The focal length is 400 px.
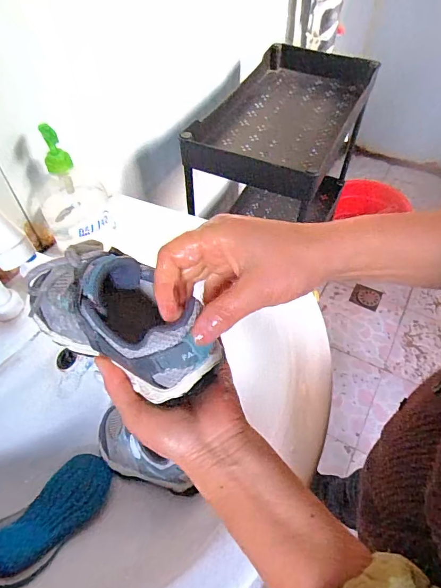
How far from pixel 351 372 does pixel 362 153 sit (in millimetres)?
1118

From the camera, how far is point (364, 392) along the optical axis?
123.5cm

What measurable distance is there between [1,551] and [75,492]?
8.9cm

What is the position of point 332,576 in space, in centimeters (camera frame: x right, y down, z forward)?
(5.8, 14.5, 20.4)

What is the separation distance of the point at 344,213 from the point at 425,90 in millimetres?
727

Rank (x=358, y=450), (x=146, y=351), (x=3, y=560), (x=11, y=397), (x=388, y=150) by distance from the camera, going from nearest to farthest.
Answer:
(x=146, y=351) < (x=3, y=560) < (x=11, y=397) < (x=358, y=450) < (x=388, y=150)

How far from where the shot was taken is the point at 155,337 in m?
0.246

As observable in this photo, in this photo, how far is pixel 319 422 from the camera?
368 mm

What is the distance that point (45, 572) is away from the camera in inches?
14.26

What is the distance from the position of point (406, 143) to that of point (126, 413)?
1.955 meters

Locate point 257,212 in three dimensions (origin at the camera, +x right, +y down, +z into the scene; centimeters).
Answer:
(8.9, -19.6, 95.3)

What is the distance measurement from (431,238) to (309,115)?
1.819 feet

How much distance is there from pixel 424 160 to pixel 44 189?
1.829 metres

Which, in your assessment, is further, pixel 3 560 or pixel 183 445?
pixel 3 560

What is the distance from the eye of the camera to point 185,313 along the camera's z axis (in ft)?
0.847

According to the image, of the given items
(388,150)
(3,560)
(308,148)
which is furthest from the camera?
(388,150)

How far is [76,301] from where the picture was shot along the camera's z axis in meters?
0.258

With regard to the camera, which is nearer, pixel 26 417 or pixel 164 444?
pixel 164 444

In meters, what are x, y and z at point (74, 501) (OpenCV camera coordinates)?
(-0.162, 0.230, 0.440)

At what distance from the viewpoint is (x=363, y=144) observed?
73.53 inches

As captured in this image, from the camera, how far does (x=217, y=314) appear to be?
24.2cm

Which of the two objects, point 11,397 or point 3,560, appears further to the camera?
point 11,397

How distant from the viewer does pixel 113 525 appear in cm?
41.6
